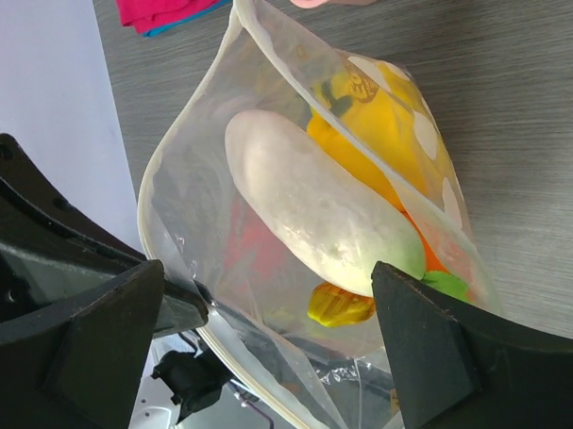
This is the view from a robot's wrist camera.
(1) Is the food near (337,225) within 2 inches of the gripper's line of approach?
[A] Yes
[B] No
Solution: [A]
